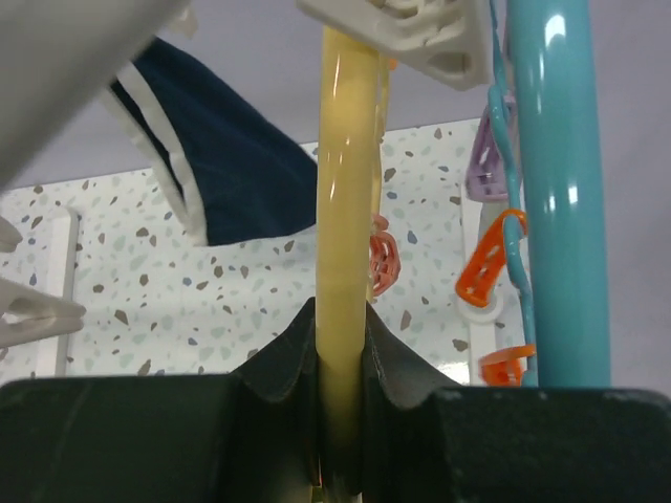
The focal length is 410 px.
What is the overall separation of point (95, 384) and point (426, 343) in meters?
0.515

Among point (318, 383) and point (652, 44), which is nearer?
point (318, 383)

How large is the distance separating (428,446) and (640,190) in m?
0.422

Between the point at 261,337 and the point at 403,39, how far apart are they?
0.517 metres

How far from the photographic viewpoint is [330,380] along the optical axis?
0.329 feet

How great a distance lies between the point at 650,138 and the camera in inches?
13.54

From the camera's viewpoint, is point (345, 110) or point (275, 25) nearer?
point (345, 110)

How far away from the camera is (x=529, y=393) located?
3.3 cm

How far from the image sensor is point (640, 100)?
0.352 m

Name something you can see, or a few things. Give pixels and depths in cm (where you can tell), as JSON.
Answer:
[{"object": "pale yellow bar", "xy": [342, 210], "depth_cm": 9.3}, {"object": "teal bar", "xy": [557, 189]}]

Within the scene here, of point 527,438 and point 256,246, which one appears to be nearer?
point 527,438

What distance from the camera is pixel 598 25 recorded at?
1.314ft

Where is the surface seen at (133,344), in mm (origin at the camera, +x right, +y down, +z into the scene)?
(-300, 124, 585)

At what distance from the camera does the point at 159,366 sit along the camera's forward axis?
0.567 meters

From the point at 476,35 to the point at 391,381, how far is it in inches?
2.66

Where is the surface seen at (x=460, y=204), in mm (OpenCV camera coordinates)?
(166, -75, 585)

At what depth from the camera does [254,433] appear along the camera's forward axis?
0.048 m

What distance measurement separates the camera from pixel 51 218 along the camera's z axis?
2.273 ft
